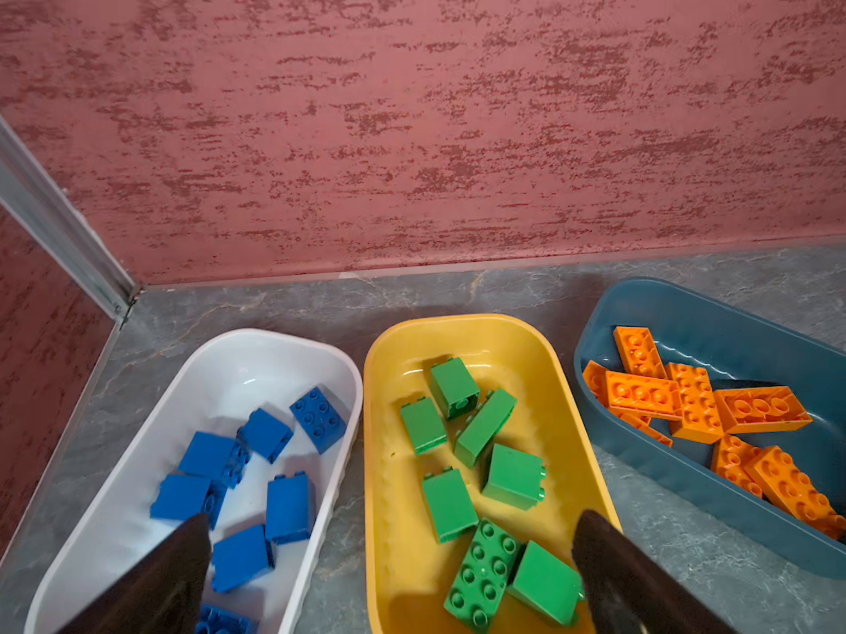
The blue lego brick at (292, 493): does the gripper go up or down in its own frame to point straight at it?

Down

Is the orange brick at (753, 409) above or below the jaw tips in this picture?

Above

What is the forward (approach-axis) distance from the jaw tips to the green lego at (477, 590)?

8.9cm

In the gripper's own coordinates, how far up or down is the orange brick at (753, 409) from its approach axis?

Down: 11.9cm

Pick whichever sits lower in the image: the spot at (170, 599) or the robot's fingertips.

The spot at (170, 599)

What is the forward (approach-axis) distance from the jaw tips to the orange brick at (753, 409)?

19.0cm

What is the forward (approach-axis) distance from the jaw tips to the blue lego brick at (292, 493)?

14.1cm

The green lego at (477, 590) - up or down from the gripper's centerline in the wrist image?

Down

